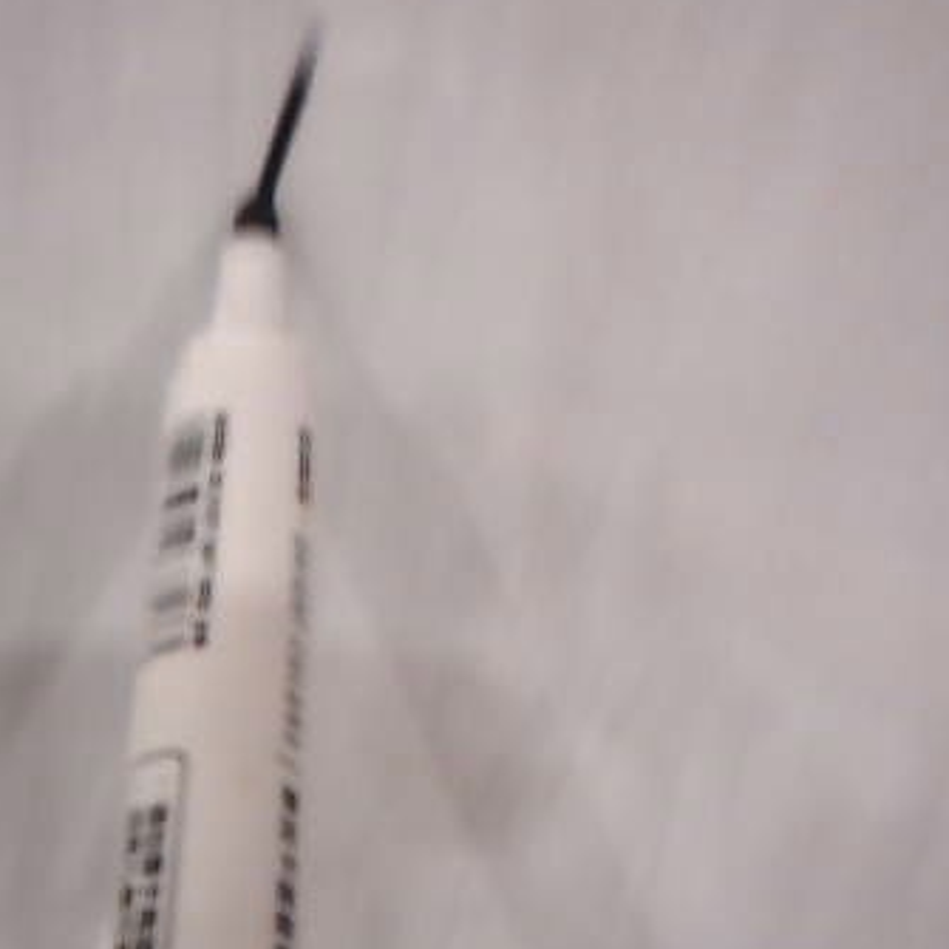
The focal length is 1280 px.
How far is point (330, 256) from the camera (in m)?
0.137
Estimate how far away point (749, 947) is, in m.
0.166
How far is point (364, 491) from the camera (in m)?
0.146
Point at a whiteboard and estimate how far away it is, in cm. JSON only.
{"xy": [746, 584], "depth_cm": 14.9}
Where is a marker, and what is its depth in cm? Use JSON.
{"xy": [213, 783], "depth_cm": 9.1}
